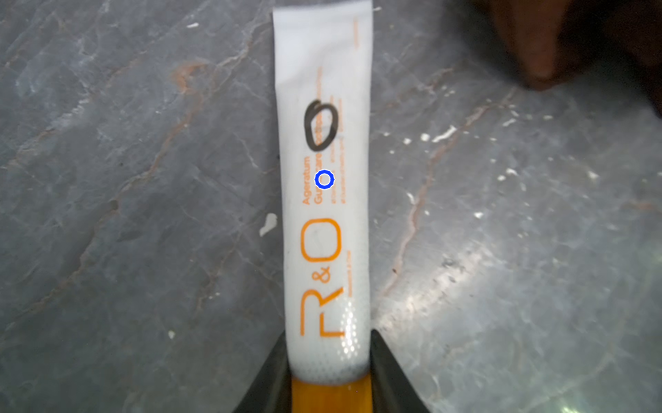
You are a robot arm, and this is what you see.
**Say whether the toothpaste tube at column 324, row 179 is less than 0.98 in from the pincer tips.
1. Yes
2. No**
2.

